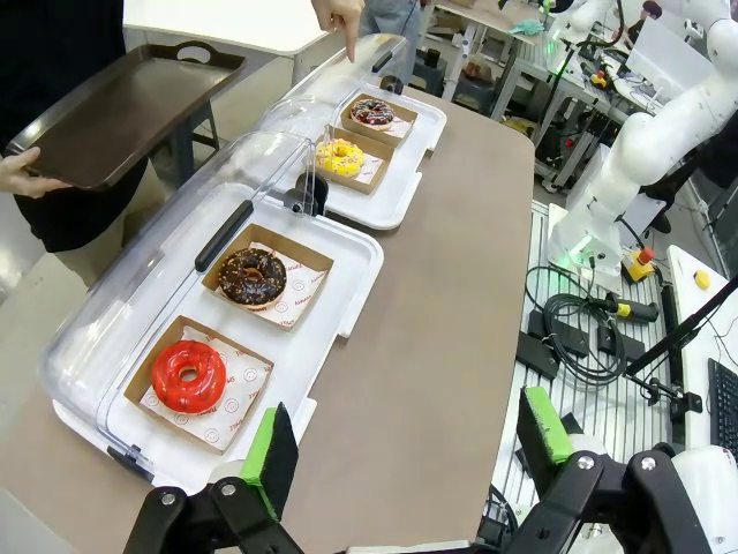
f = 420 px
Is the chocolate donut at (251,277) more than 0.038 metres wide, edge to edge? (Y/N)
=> Y.
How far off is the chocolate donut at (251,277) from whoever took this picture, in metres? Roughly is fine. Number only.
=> 0.56
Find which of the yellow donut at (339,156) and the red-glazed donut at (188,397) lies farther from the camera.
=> yellow donut
